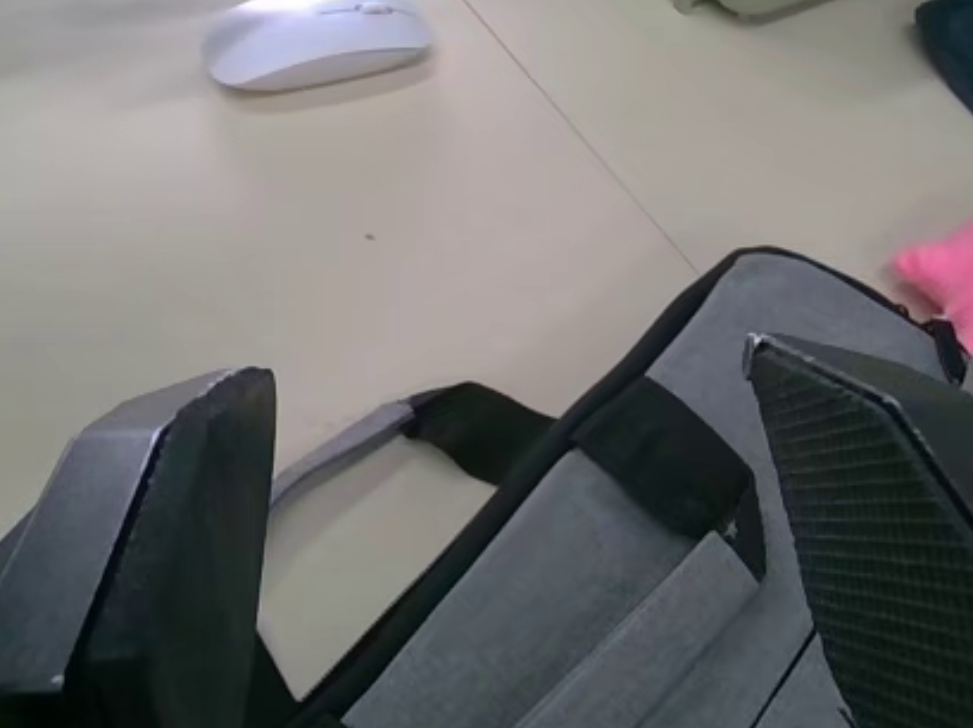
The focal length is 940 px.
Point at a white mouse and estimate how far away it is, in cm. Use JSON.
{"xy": [308, 34], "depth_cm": 45.0}
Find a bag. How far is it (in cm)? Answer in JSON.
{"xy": [598, 693], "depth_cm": 22.6}
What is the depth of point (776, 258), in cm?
33.8
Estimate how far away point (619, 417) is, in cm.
27.8
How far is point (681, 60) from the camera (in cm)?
48.6
